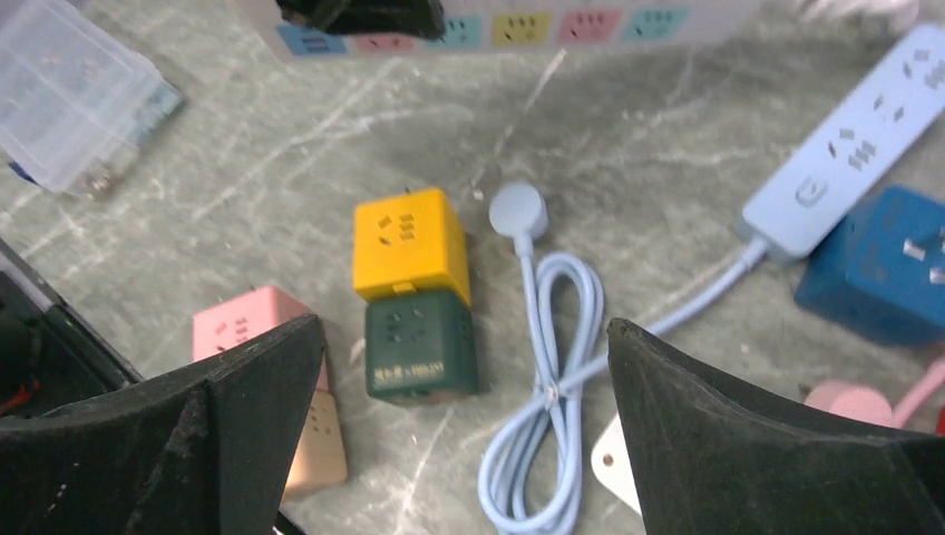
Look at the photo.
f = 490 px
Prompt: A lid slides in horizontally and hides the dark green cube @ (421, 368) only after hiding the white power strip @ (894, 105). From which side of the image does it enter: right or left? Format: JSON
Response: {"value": "right"}

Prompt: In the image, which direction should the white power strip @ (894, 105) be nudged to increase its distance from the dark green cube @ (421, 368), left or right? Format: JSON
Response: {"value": "right"}

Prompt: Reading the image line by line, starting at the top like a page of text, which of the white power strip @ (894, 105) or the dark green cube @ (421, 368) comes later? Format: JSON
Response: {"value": "the dark green cube"}

